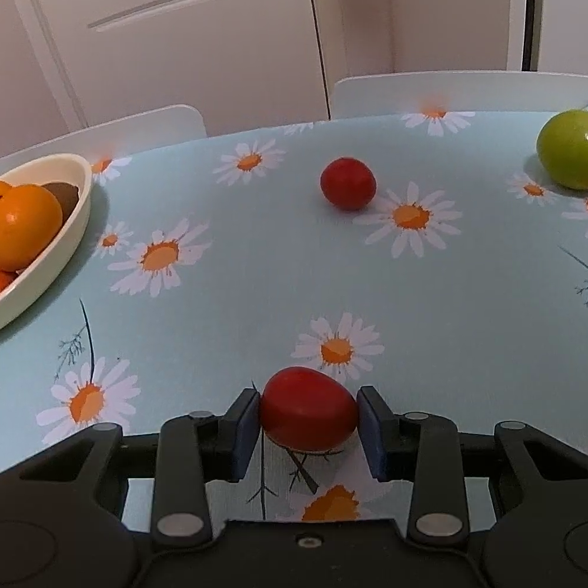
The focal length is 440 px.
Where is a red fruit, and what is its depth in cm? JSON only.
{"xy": [307, 413], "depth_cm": 14.1}
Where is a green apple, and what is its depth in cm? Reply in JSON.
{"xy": [578, 153], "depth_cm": 22.7}
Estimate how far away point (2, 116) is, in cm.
89.2
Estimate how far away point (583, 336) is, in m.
0.186
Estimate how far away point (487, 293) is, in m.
0.212
